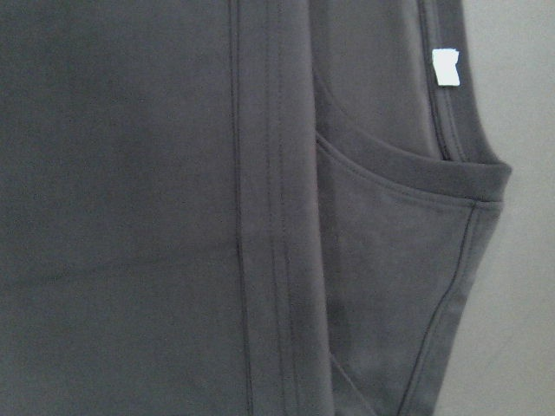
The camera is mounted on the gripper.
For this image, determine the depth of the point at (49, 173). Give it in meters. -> 0.186
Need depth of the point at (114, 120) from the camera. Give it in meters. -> 0.189
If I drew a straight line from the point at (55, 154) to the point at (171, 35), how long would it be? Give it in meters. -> 0.078
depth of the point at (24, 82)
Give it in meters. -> 0.187
